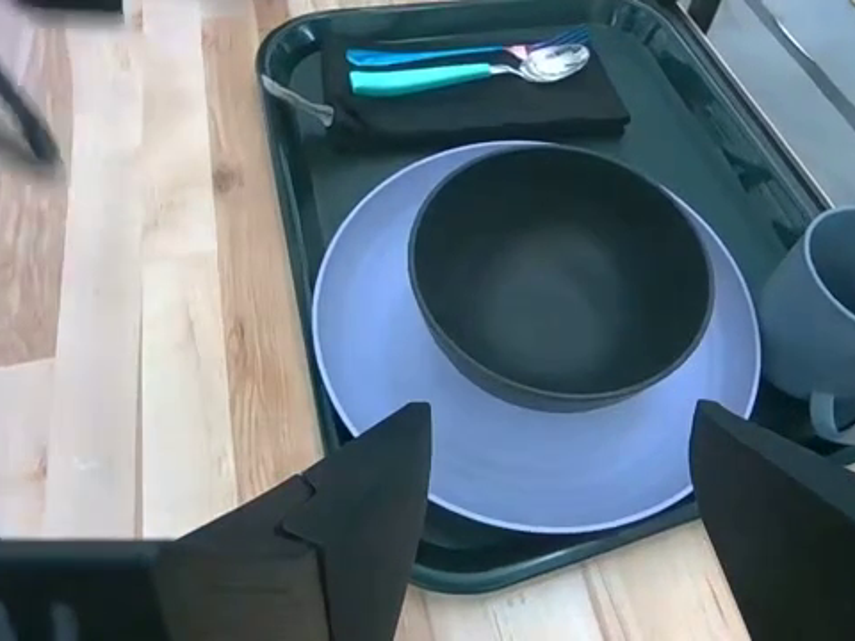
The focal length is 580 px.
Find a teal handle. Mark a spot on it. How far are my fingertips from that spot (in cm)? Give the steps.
Where the fingertips would meet: at (561, 424), depth ≈ 10.9 cm
Teal handle: at (373, 82), depth ≈ 43.7 cm
Ahead = object depth - fingertip depth = 43.7 - 10.9 = 32.8 cm
Right of the fingertips ≈ -11.1 cm
Down from the fingertips ≈ -20.3 cm
Distance = √(ahead² + right² + down²) = √(32.8² + (-11.1)² + (-20.3)²) = 40.1 cm
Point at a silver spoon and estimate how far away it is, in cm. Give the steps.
Position in the image: (551, 63)
Edge pixels: (353, 89), (588, 59)
Size in the image = √((588 - 353)² + (89 - 59)²) = 237 px
Real size ≈ 19.7 cm
Distance = focal length · real size / size in the image = 580 · 19.7 / 237 = 48.2 cm
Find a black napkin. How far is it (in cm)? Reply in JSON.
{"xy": [499, 107], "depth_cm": 45.2}
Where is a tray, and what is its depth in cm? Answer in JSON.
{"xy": [699, 141], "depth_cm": 46.7}
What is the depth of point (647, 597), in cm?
28.6
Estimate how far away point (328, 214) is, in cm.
37.9
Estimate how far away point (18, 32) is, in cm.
44.2
